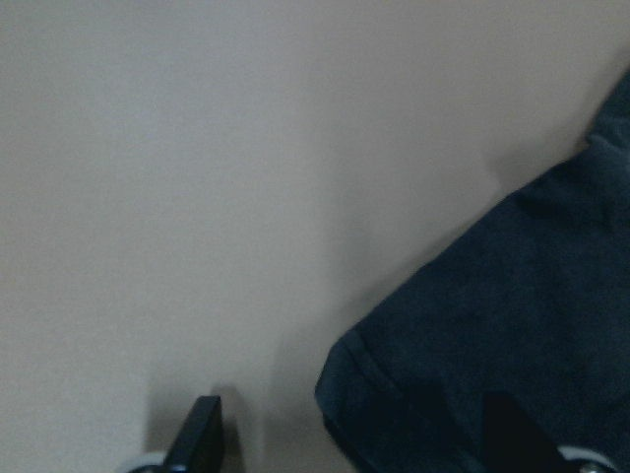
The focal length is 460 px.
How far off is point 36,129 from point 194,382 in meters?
0.111

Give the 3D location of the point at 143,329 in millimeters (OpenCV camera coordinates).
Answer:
(-59, 31, 157)

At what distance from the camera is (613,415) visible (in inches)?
6.74

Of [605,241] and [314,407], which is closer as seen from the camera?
[314,407]

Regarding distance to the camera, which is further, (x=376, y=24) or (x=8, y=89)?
(x=376, y=24)

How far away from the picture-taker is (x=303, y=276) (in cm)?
16.7

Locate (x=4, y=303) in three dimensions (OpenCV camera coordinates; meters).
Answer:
(-0.105, 0.022, 0.154)

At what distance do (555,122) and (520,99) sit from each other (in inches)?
0.74

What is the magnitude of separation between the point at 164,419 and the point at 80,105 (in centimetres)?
12.0

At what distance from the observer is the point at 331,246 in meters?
0.170

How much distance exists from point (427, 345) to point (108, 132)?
5.66 inches

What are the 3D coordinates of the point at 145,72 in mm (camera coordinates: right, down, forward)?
(-68, -66, 182)

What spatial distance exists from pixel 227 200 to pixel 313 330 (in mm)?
58

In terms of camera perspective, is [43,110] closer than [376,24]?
Yes

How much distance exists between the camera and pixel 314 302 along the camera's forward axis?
16.5cm

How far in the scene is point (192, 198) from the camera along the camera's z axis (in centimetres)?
17.1

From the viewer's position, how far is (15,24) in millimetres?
182

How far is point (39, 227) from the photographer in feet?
0.535

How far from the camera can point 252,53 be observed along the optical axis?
0.190m

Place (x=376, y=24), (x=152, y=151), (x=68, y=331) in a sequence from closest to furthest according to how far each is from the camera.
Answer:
(x=68, y=331) < (x=152, y=151) < (x=376, y=24)

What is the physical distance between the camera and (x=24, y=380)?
148mm

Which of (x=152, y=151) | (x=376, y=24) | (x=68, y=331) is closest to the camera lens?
(x=68, y=331)

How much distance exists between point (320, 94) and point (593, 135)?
12.0 centimetres
